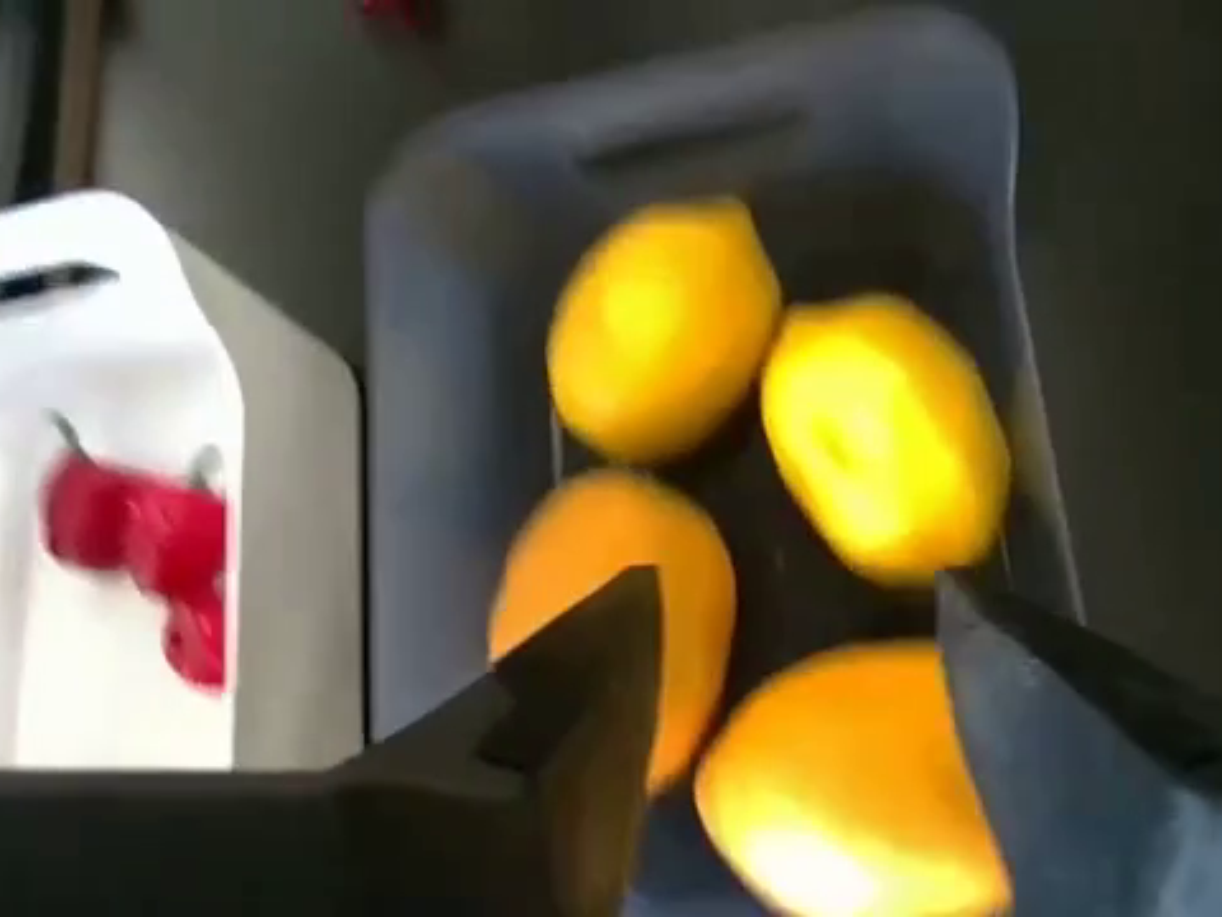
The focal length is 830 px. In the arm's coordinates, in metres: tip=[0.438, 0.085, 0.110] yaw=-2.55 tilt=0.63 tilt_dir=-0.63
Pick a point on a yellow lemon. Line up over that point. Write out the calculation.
Yellow lemon: pixel (670, 296)
Where the gripper would land: (881, 638)
Error right in the image: about -0.041 m
Error up in the image: about 0.076 m
Image right, in the arm's axes = (cos(yaw), sin(yaw)) = (cos(-2.55), sin(-2.55)) = (-0.830, -0.558)
Image up, in the arm's axes = (-sin(yaw), cos(yaw)) = (0.558, -0.830)
Move = error right * image right + error up * image up = -0.041 * (-0.830, -0.558) + 0.076 * (0.558, -0.830) = (0.076, -0.040) m
Target = tip + move = (0.438, 0.085) + (0.076, -0.040) = (0.514, 0.045) m
Length of the move = sqrt(0.076^2 + (-0.040)^2) = 0.086 m
Lined up to begin with (within 0.02 m)? 0.086 >= 0.02, so no
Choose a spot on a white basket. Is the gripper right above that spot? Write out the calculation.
White basket: pixel (151, 352)
Where the gripper would land: (881, 638)
Error right in the image: about -0.219 m
Error up in the image: about 0.088 m
Image right, in the arm's axes = (cos(yaw), sin(yaw)) = (cos(-2.55), sin(-2.55)) = (-0.830, -0.558)
Image up, in the arm's axes = (-sin(yaw), cos(yaw)) = (0.558, -0.830)
Move = error right * image right + error up * image up = -0.219 * (-0.830, -0.558) + 0.088 * (0.558, -0.830) = (0.231, 0.049) m
Target = tip + move = (0.438, 0.085) + (0.231, 0.049) = (0.669, 0.134) m
Length of the move = sqrt(0.231^2 + 0.049^2) = 0.236 m
Lined up (within 0.02 m)? 0.236 >= 0.02, so no
